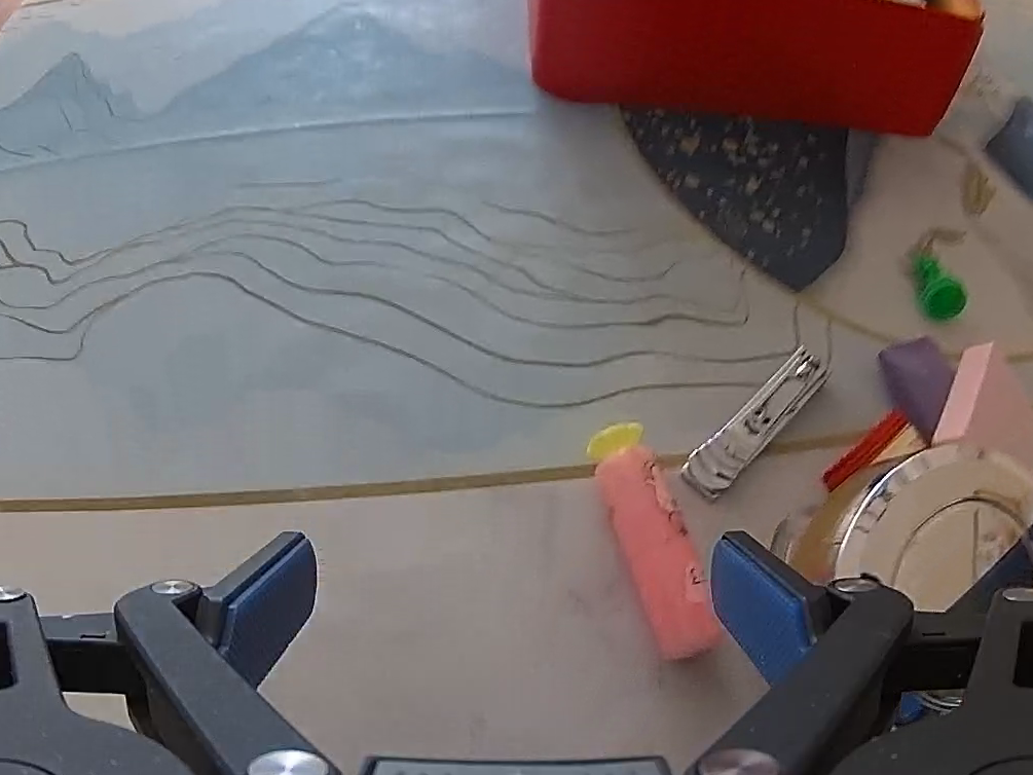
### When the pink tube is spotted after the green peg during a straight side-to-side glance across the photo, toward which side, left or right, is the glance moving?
Left

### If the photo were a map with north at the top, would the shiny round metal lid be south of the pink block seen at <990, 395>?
Yes

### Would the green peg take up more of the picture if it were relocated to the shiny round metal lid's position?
Yes

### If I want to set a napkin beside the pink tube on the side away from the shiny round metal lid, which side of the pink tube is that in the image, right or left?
Left

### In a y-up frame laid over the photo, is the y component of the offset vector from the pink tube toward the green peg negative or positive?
Positive

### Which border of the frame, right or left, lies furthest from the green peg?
Left

